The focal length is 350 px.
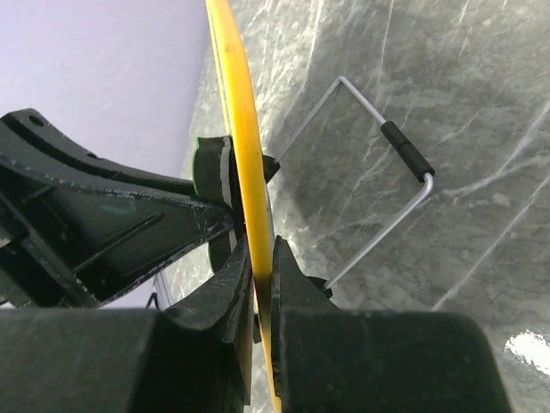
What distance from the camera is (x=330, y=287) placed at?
282 mm

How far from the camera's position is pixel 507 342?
0.530 feet

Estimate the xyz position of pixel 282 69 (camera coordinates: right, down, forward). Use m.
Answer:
(0.008, -0.161, 0.408)

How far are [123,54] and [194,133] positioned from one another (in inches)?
8.44

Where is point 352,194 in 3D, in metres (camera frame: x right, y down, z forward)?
(0.060, -0.010, 0.272)

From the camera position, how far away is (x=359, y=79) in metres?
0.280

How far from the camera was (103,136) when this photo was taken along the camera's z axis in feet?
2.445

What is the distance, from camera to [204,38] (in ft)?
2.500

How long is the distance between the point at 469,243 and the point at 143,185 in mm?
175

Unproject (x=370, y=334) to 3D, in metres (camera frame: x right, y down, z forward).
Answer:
(0.009, 0.012, 0.032)

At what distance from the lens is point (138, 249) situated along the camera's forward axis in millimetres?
180

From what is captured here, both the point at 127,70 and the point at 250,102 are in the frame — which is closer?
the point at 250,102

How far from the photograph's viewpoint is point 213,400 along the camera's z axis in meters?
0.062

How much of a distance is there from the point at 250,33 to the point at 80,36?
0.389 m

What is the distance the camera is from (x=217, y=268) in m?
0.188

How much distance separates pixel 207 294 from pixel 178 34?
2.574 feet

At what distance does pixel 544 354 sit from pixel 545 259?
41mm

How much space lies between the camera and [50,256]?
6.39 inches

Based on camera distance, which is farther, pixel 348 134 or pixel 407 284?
pixel 348 134

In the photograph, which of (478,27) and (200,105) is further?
(200,105)

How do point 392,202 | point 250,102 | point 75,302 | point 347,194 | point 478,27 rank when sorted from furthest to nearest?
1. point 347,194
2. point 392,202
3. point 478,27
4. point 75,302
5. point 250,102

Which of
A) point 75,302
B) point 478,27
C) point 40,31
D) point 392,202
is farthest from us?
point 40,31
